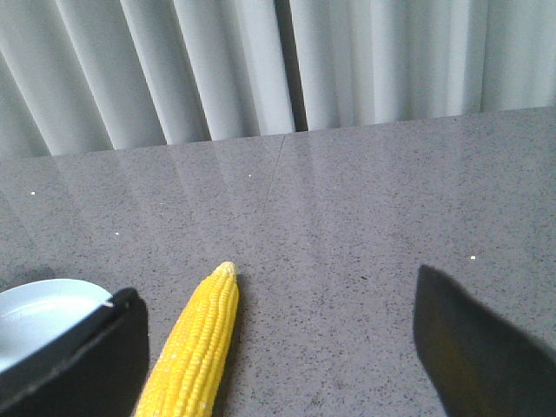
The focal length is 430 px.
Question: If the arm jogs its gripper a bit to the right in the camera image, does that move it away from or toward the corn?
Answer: Away from.

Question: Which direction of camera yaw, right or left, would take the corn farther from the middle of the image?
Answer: Right.

